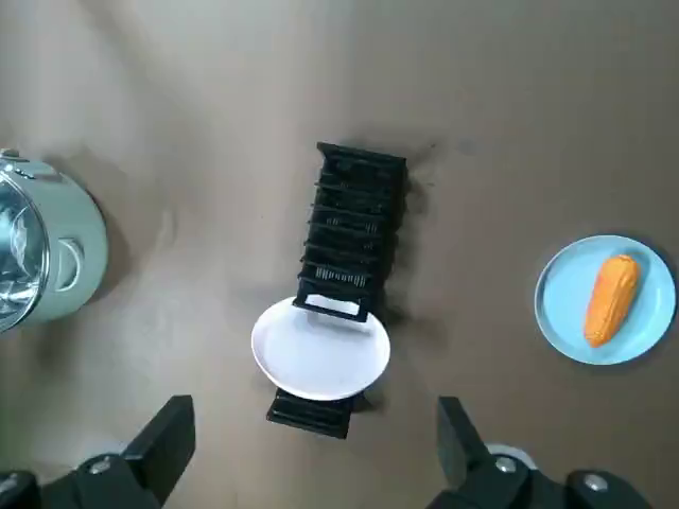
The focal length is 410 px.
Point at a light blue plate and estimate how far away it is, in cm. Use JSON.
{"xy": [567, 280], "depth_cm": 58.9}
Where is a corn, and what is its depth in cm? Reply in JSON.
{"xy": [616, 283], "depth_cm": 54.0}
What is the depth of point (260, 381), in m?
0.665
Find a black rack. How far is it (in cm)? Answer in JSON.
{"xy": [359, 204], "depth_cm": 58.6}
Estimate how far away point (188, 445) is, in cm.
13.4
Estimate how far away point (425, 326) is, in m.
0.623
